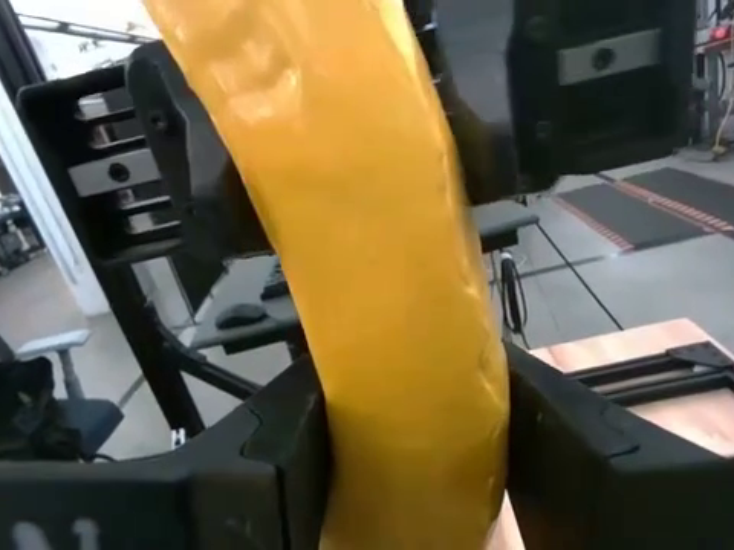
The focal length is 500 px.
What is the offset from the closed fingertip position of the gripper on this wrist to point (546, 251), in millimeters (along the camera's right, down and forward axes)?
(1228, -182, 3339)

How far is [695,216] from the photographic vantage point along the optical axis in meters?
3.35

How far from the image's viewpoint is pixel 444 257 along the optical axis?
7.7 cm

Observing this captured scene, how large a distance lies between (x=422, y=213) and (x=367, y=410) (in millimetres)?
34

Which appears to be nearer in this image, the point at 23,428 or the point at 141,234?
the point at 141,234

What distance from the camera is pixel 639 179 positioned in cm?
430.0

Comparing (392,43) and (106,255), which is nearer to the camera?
(392,43)

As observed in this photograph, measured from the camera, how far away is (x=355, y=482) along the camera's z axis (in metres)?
0.09

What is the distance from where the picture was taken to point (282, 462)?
0.06 metres

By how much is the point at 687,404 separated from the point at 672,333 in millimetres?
165

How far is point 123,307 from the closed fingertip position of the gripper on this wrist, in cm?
59.8

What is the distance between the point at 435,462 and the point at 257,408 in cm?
3.2

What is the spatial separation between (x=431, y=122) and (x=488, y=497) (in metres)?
0.06

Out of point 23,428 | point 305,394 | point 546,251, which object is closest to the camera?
point 305,394

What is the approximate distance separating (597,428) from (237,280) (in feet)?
4.58

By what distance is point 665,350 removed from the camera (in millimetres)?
722

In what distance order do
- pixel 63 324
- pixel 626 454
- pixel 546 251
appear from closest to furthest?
pixel 626 454
pixel 546 251
pixel 63 324

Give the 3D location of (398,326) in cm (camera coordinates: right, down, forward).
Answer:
(0.5, 0.8, 7.9)

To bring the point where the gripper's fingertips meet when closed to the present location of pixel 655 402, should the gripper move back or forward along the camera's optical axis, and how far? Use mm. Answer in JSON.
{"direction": "forward", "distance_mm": 552}

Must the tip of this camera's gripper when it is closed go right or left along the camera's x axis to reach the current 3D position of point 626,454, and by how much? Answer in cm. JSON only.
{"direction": "right", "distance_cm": 2.3}

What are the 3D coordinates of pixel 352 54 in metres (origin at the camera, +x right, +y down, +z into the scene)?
(-0.002, -0.032, 0.072)

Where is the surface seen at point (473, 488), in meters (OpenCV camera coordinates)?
(0.018, 0.037, 0.086)

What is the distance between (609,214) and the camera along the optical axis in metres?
3.77

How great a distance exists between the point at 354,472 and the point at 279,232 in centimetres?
4.4

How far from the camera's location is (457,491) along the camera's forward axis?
0.281 ft

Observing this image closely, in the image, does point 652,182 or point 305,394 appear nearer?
point 305,394

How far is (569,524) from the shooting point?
2.84 inches
